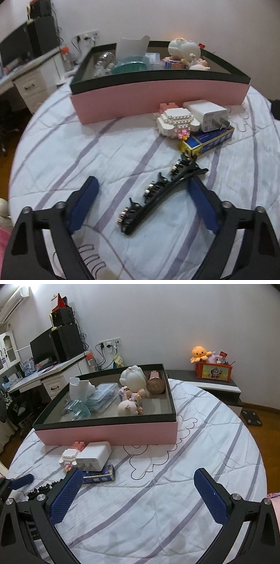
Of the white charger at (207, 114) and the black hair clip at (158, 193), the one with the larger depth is the white charger.
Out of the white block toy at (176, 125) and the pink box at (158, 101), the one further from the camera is the pink box.
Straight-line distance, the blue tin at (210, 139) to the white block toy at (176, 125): 0.041 meters.
